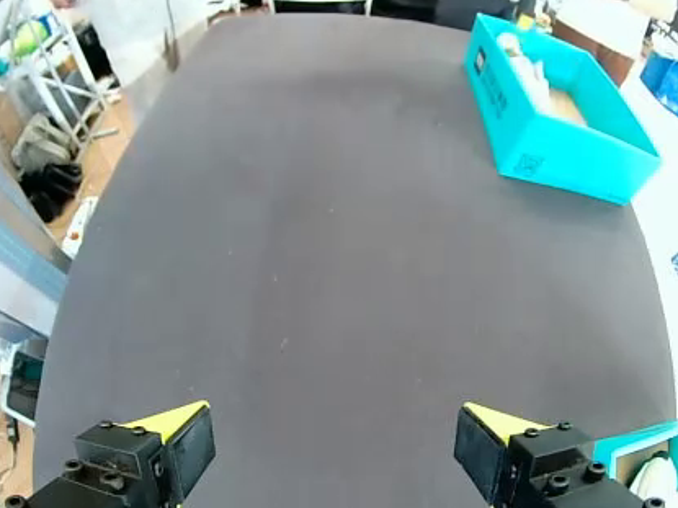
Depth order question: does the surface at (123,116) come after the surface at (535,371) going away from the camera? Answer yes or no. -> Yes
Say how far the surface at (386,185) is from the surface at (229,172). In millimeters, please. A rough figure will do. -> 231 mm
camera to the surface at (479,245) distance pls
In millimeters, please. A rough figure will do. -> 437 mm
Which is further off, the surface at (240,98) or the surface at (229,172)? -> The surface at (240,98)
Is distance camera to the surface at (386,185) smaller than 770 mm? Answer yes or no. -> Yes
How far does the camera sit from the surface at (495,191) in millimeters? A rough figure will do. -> 486 mm
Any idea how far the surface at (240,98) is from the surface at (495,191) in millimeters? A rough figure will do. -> 473 mm
